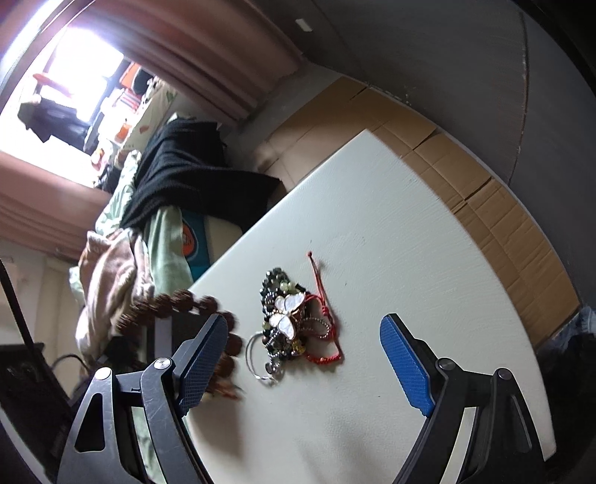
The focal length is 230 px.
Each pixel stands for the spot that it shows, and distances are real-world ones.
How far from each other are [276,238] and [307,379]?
14.8cm

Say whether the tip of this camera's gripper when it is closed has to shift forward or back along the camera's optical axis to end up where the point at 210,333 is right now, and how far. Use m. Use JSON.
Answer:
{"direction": "back", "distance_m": 0.034}

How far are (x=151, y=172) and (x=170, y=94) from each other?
82.9 cm

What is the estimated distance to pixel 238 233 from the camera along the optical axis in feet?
2.639

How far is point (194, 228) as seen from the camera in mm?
653

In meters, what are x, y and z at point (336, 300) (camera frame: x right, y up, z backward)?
(0.030, -0.038, -0.190)

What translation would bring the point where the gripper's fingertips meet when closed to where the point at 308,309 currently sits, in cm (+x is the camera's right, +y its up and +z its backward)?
(0.5, -1.2, -7.4)

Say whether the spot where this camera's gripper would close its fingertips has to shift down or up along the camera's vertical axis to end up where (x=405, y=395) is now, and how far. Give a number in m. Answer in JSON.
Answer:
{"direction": "down", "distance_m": 0.067}

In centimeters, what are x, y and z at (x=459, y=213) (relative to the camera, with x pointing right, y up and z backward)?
(42.9, 11.5, -50.8)

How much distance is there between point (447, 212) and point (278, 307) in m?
0.166

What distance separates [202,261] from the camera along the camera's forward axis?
0.602 meters

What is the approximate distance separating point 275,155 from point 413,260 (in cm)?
102.6

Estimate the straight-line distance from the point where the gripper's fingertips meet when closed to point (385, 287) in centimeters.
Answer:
7.5

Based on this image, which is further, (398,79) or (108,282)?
(398,79)

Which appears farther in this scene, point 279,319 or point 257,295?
point 257,295

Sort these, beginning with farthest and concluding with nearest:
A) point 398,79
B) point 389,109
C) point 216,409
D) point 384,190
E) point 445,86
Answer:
1. point 389,109
2. point 398,79
3. point 445,86
4. point 216,409
5. point 384,190

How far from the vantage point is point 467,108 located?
0.376 metres

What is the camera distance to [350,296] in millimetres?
183

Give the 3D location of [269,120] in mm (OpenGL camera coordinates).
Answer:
(-187, 795, -1172)

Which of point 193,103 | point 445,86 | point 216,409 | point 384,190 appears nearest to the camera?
point 384,190

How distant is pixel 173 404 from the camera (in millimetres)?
57

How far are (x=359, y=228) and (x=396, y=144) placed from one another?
65.9 cm

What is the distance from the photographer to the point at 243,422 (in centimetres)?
21.1

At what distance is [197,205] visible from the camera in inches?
26.25

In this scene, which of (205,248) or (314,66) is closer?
(205,248)

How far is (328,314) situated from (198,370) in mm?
128

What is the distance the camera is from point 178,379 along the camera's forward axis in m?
0.066
